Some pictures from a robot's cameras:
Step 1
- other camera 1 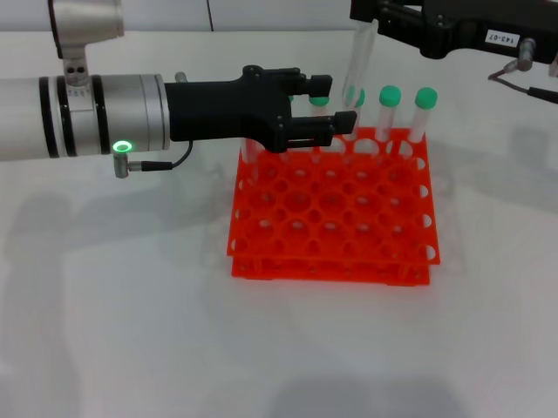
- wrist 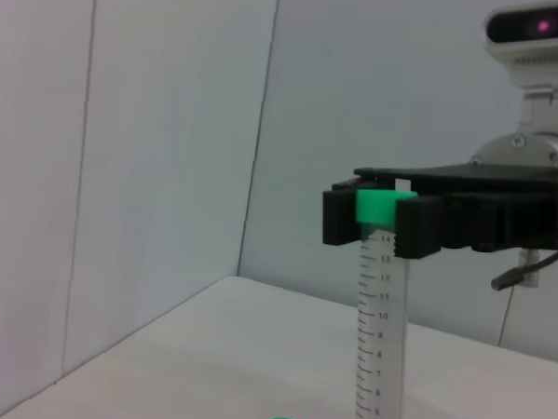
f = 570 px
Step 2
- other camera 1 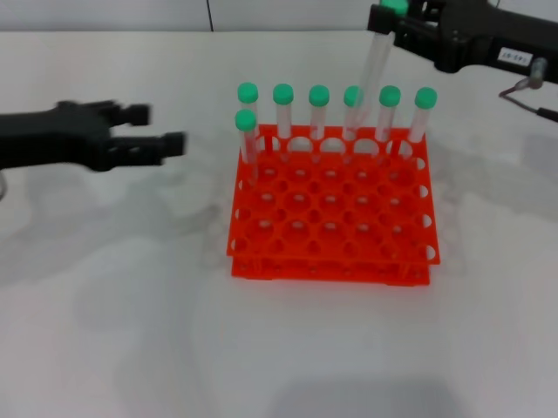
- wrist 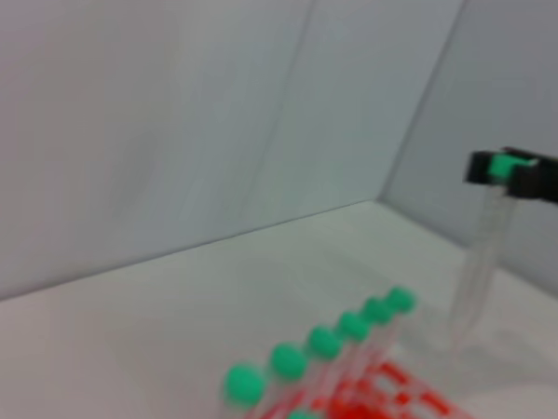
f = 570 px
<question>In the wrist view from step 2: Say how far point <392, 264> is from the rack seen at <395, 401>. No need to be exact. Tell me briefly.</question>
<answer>Just about 36 cm.</answer>
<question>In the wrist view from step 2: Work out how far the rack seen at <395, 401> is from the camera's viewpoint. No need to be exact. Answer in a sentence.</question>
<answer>I'd estimate 42 cm.</answer>
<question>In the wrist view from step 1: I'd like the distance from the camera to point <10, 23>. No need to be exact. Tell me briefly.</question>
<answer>About 39 cm from the camera.</answer>
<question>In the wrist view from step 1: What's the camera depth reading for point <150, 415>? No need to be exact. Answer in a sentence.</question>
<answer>Its depth is about 49 cm.</answer>
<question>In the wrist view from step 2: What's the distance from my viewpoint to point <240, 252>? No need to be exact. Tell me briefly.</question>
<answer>65 cm from the camera.</answer>
